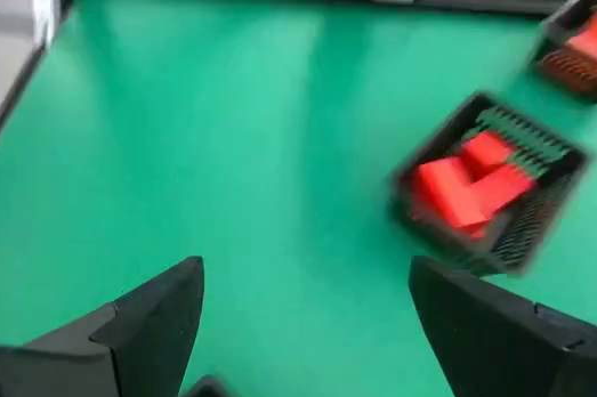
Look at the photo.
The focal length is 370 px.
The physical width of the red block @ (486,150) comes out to 4.0cm.
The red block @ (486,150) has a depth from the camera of 32.6cm.
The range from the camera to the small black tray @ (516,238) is 28.6cm.
